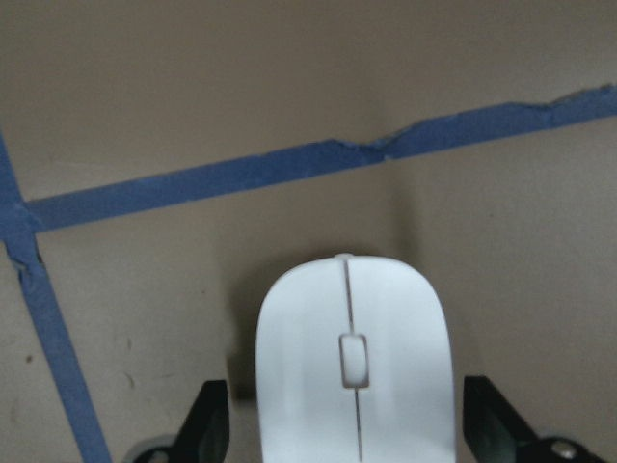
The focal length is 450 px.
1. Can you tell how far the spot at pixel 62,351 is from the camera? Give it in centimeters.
14.8 cm.
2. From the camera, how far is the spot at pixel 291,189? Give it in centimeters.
13.7 cm.
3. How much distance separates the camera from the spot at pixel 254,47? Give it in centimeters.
12.8 cm.
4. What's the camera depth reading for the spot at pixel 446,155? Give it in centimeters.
13.6 cm.
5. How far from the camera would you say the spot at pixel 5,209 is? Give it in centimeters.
13.7 cm.
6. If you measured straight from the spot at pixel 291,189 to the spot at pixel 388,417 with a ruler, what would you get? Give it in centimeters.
7.3 cm.
